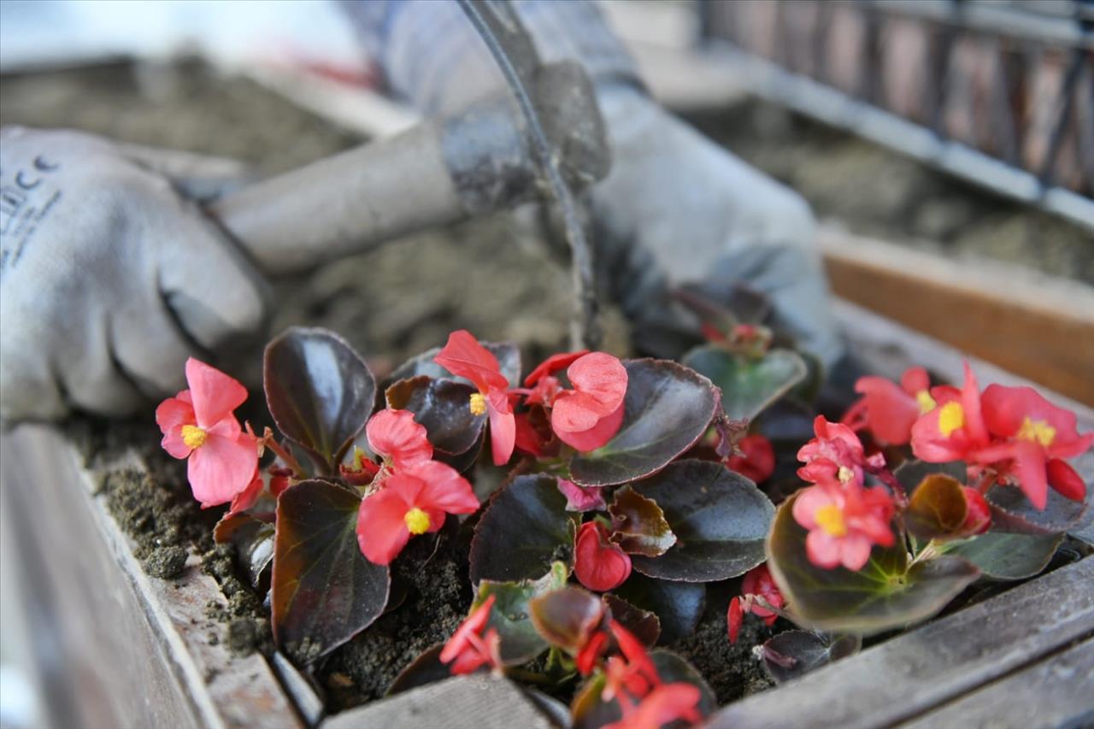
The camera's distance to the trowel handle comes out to 0.494m.
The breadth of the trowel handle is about 0.031m.
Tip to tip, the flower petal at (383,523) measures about 0.023m.
